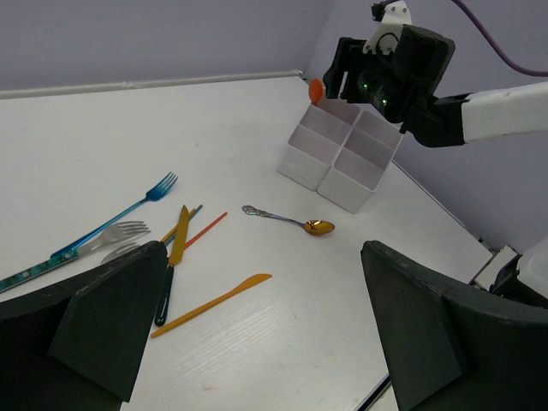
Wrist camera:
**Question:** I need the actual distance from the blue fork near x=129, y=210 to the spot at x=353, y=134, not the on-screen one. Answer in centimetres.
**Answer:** That's roughly 42.7 centimetres.

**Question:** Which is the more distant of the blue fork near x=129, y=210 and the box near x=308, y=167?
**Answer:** The box is more distant.

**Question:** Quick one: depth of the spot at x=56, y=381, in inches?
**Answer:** The spot at x=56, y=381 sits about 2.9 inches away.

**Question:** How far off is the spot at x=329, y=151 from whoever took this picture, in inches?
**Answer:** Maybe 25.5 inches.

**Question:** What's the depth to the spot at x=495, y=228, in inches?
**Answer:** Around 30.3 inches.

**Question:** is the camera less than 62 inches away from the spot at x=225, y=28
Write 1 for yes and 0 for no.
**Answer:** 1

